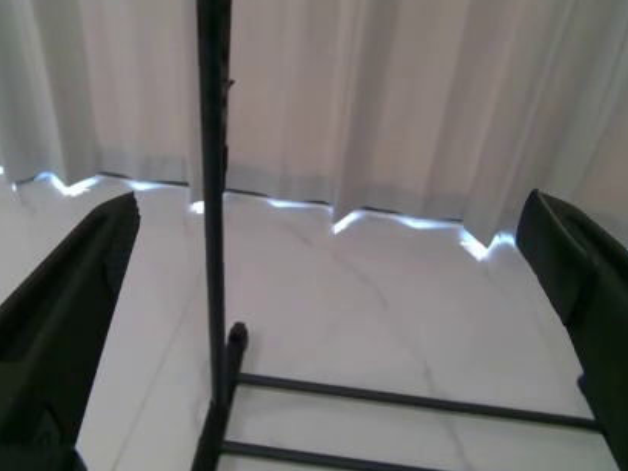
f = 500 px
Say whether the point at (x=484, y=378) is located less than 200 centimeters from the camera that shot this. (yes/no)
Yes.
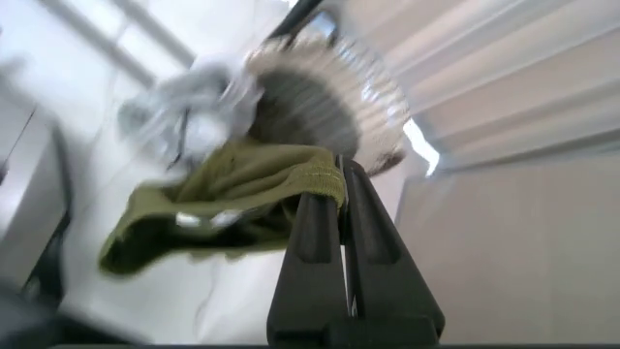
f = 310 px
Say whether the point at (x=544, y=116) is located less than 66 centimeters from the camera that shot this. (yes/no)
No.
